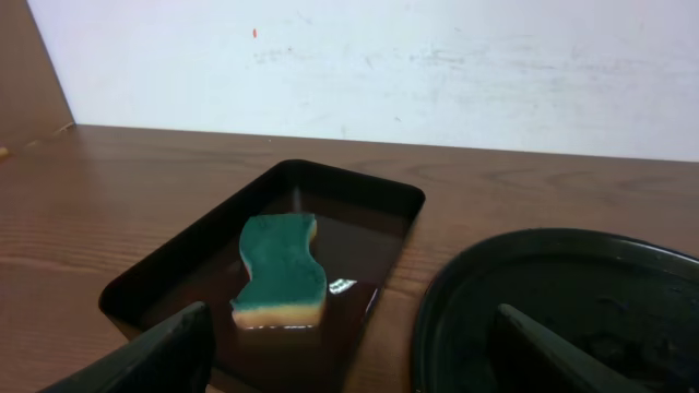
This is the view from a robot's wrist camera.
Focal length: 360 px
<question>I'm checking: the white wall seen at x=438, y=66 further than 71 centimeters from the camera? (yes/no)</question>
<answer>No</answer>
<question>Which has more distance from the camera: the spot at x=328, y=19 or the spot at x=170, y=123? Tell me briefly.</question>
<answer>The spot at x=170, y=123, by depth.</answer>
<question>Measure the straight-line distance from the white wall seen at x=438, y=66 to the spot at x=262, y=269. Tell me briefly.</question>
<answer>40.5 centimeters or so.</answer>
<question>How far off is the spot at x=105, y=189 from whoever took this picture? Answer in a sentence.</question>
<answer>I'd estimate 45.5 centimeters.</answer>
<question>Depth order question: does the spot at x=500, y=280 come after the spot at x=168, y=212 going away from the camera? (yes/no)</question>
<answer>No</answer>
